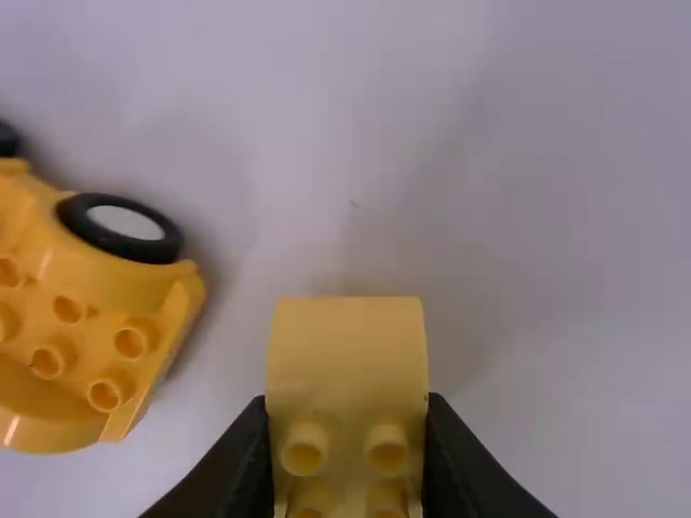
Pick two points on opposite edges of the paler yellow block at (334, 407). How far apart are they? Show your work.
True span ≈ 3.0 cm
Endpoints: (267, 407), (427, 407)
Apparent span = 427 - 267 = 160 px
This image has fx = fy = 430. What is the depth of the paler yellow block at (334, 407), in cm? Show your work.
Distance = focal length * true span / apparent span = 430 * 3.0 / 160 = 8.1 cm
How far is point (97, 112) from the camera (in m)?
0.107
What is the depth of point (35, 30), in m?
0.104
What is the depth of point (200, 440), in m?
0.128
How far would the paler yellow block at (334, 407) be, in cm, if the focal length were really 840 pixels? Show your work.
Distance = focal length * true span / apparent span = 840 * 3.0 / 160 = 15.8 cm
